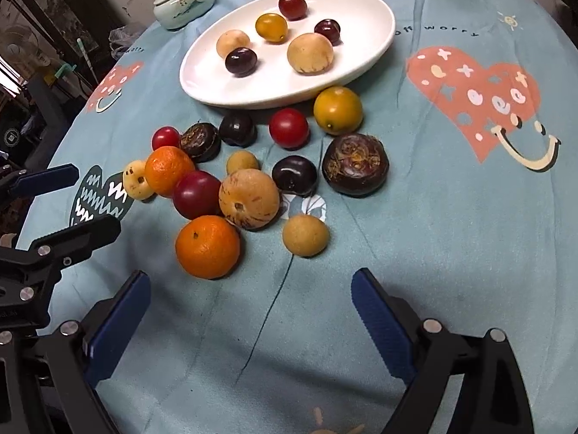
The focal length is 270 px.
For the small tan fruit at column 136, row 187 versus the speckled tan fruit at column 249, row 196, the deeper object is the small tan fruit.
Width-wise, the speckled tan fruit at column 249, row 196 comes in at 40 mm.
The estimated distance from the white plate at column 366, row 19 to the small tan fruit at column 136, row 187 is 306 mm.
